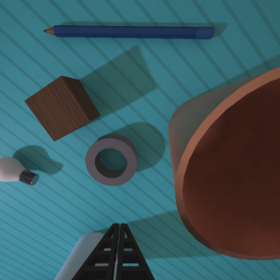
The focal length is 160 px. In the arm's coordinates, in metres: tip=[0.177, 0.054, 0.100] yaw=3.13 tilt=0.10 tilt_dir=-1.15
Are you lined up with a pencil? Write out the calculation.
Pencil: pixel (132, 31)
Going straight down, the gripper lands at: (126, 188)
Gap right in the picture ~ 0.007 m
Gap up in the picture ~ 0.148 m
Picture right, in the arm's axes = (cos(yaw), sin(yaw)) = (cos(3.13), sin(3.13)) = (-1.000, 0.012)
Picture up, in the arm's axes = (-sin(yaw), cos(yaw)) = (-0.012, -1.000)
Move = gap right * picture right + gap up * picture up = 0.007 * (-1.000, 0.012) + 0.148 * (-0.012, -1.000) = (-0.009, -0.148) m
Target = tip + move = (0.177, 0.054) + (-0.009, -0.148) = (0.168, -0.094) m
Distance to move = sqrt((-0.009)**2 + (-0.148)**2) = 0.148 m
Lined up (within 0.02 m)? 0.148 >= 0.02, so no
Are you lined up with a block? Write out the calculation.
Block: pixel (62, 107)
Going straight down, the gripper lands at: (126, 188)
Gap right in the picture ~ -0.044 m
Gap up in the picture ~ 0.093 m
Picture right, in the arm's axes = (cos(yaw), sin(yaw)) = (cos(3.13), sin(3.13)) = (-1.000, 0.012)
Picture up, in the arm's axes = (-sin(yaw), cos(yaw)) = (-0.012, -1.000)
Move = gap right * picture right + gap up * picture up = -0.044 * (-1.000, 0.012) + 0.093 * (-0.012, -1.000) = (0.043, -0.094) m
Target = tip + move = (0.177, 0.054) + (0.043, -0.094) = (0.220, -0.040) m
Distance to move = sqrt(0.043**2 + (-0.094)**2) = 0.103 m
Lined up (within 0.02 m)? 0.103 >= 0.02, so no
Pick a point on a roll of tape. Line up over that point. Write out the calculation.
Roll of tape: pixel (106, 172)
Going straight down, the gripper lands at: (126, 188)
Gap right in the picture ~ -0.019 m
Gap up in the picture ~ 0.026 m
Picture right, in the arm's axes = (cos(yaw), sin(yaw)) = (cos(3.13), sin(3.13)) = (-1.000, 0.012)
Picture up, in the arm's axes = (-sin(yaw), cos(yaw)) = (-0.012, -1.000)
Move = gap right * picture right + gap up * picture up = -0.019 * (-1.000, 0.012) + 0.026 * (-0.012, -1.000) = (0.019, -0.026) m
Target = tip + move = (0.177, 0.054) + (0.019, -0.026) = (0.196, 0.028) m
Distance to move = sqrt(0.019**2 + (-0.026)**2) = 0.032 m
Lined up before the move (within 0.02 m)? 0.032 >= 0.02, so no
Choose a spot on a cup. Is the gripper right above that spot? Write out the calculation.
Cup: pixel (256, 163)
Going straight down, the gripper lands at: (126, 188)
Gap right in the picture ~ 0.100 m
Gap up in the picture ~ 0.056 m
Picture right, in the arm's axes = (cos(yaw), sin(yaw)) = (cos(3.13), sin(3.13)) = (-1.000, 0.012)
Picture up, in the arm's axes = (-sin(yaw), cos(yaw)) = (-0.012, -1.000)
Move = gap right * picture right + gap up * picture up = 0.100 * (-1.000, 0.012) + 0.056 * (-0.012, -1.000) = (-0.101, -0.055) m
Target = tip + move = (0.177, 0.054) + (-0.101, -0.055) = (0.076, -0.001) m
Distance to move = sqrt((-0.101)**2 + (-0.055)**2) = 0.115 m
Lined up (within 0.02 m)? 0.115 >= 0.02, so no
